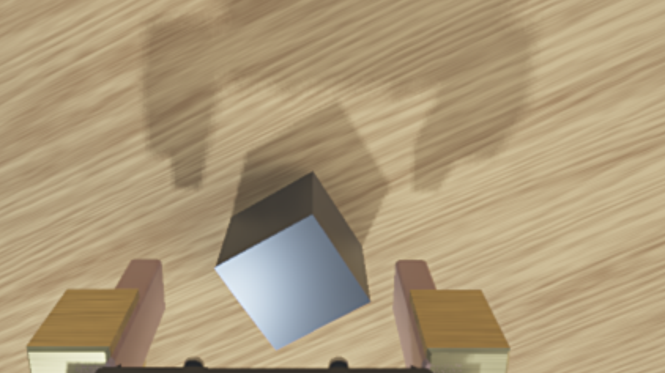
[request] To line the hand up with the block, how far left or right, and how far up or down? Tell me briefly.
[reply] Jog 0.5 cm to the right and 0.8 cm up.
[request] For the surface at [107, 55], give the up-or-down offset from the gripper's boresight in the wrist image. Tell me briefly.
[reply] Estimate: 7.0 cm up.
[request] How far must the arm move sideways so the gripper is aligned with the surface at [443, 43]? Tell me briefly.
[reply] I'd say 5.8 cm to the right.
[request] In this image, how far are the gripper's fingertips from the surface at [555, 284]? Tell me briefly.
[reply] The gap is 11.8 cm.
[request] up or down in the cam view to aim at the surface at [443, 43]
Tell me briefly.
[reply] Up in the wrist-cam view.
